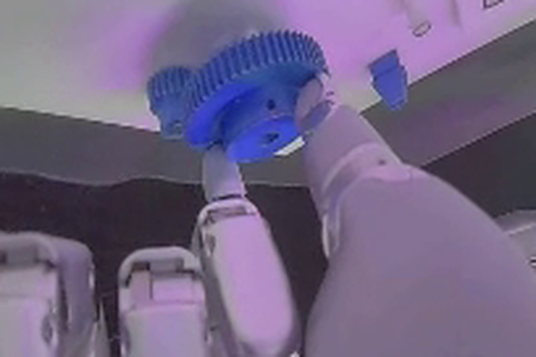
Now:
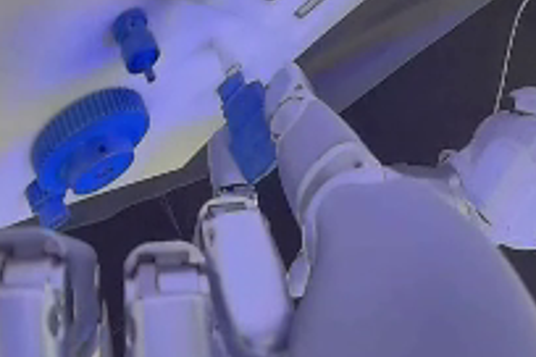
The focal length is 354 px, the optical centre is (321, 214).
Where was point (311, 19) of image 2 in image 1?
[489, 16]
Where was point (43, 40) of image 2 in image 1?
out of view
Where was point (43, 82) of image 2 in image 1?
out of view
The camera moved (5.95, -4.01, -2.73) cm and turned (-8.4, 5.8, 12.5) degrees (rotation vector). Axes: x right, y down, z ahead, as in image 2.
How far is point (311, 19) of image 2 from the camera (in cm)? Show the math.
Match in image 1: (489, 16)
Lens distortion: too large to triangulate
Depth by eye ≈ 20.1 cm
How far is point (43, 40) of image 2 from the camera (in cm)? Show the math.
Match in image 1: out of view, so can't triangulate
Depth by eye ≈ 8.9 cm
